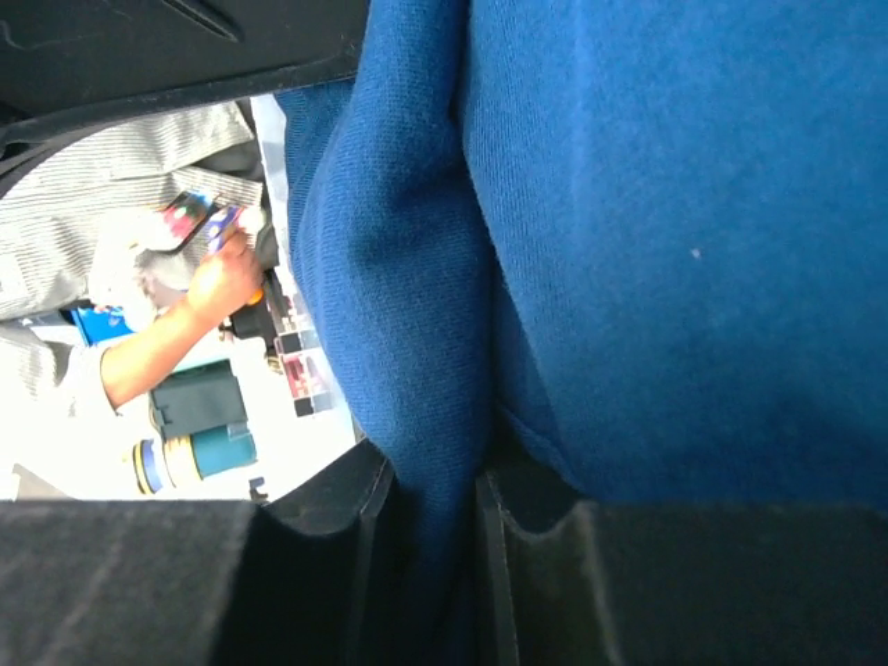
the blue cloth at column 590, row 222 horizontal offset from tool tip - 0.9 inches to the right.
